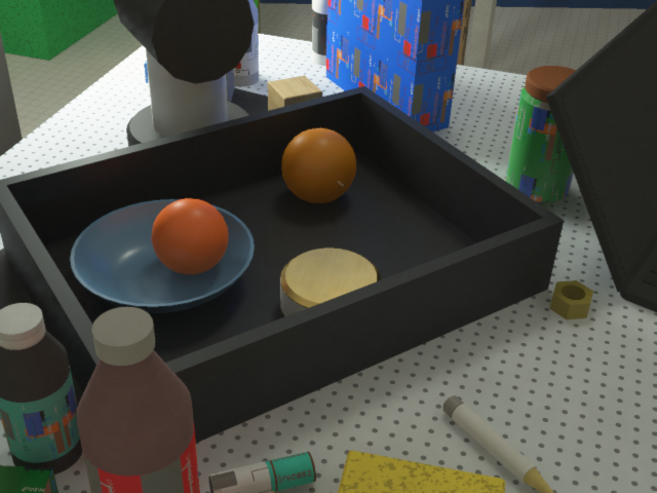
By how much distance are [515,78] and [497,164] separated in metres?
0.235

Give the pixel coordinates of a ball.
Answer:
[190, 236]

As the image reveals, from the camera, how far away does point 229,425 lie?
24.74 inches

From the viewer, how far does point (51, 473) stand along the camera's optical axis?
1.849 ft

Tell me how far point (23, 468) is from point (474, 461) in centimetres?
30.8

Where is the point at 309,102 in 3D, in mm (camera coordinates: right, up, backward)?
(-20, 151, -898)

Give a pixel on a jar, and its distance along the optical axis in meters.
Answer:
(539, 141), 0.846 meters

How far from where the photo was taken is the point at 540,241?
72.8 cm

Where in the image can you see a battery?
[266, 476]

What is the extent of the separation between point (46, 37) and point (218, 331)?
2202mm

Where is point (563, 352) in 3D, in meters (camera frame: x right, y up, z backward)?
(0.193, -0.087, -0.708)

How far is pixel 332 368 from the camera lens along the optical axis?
0.660 meters

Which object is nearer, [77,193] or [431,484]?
[431,484]

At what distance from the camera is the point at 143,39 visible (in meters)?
0.835

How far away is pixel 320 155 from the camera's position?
82.3cm

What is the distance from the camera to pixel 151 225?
0.802m

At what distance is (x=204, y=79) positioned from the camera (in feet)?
2.797

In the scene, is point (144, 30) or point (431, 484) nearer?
point (431, 484)

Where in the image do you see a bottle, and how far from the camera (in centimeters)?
[36, 392], 54.6 centimeters

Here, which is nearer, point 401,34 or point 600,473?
point 600,473

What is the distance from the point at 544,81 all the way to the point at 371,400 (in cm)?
37.1
